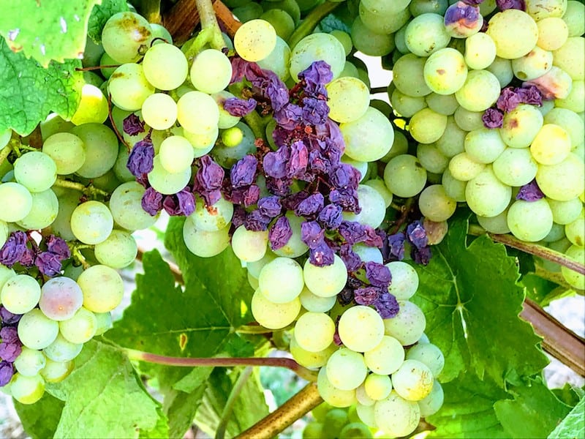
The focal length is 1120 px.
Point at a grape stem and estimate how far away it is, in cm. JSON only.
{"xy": [222, 362], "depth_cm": 39.5}
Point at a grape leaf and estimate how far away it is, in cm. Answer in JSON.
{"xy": [477, 309], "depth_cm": 37.1}
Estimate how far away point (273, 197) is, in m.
0.30
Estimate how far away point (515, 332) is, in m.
0.36
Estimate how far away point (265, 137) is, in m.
0.31
